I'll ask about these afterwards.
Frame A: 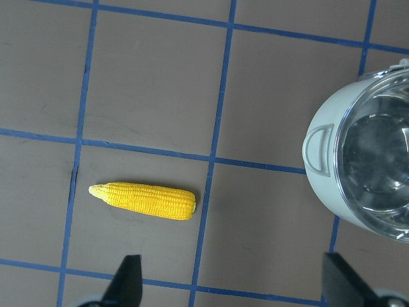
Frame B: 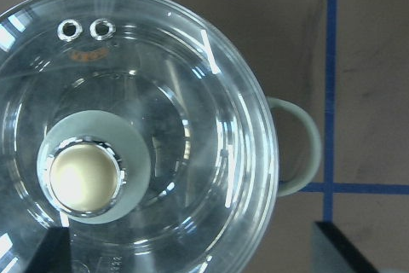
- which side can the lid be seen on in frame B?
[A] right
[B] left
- [B]
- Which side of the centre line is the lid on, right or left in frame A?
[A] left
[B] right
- [B]
